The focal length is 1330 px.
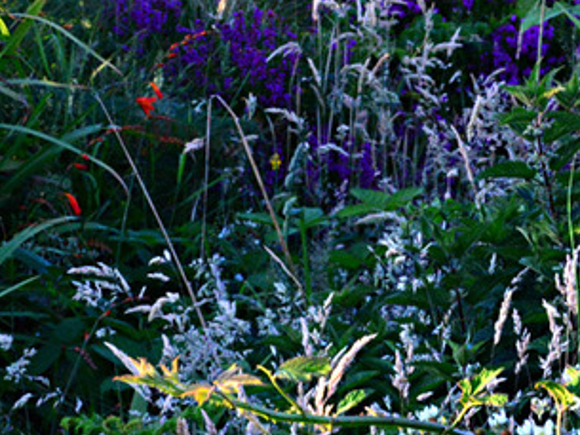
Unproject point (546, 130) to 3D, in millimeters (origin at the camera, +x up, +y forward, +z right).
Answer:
(185, 2801, 543)

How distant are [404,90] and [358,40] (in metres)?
0.49

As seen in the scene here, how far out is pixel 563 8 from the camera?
142 inches

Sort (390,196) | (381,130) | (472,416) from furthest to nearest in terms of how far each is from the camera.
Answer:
1. (381,130)
2. (390,196)
3. (472,416)

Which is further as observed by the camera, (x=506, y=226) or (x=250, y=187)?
(x=250, y=187)

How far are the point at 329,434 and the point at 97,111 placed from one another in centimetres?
173

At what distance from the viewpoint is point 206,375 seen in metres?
2.42

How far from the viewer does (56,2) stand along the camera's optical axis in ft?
14.5

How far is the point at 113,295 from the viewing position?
2.98m

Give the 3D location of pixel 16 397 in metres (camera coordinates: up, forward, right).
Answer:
(-0.38, 2.79, -0.57)

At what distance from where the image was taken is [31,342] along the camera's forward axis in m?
2.93

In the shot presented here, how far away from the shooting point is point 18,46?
356 centimetres

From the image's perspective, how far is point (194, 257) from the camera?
327cm

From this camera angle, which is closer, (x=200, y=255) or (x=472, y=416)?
(x=472, y=416)

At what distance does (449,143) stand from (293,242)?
0.70 metres

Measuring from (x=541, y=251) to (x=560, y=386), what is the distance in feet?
4.00

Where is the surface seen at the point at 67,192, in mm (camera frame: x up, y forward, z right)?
(58, 3131, -519)

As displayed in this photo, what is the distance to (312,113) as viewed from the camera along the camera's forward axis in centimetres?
426

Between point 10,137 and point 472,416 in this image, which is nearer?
point 472,416

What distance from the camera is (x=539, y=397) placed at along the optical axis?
2403 mm

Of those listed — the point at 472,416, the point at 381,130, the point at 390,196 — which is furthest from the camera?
the point at 381,130

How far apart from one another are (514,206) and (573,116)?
0.23 meters

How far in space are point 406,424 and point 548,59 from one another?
3172 millimetres
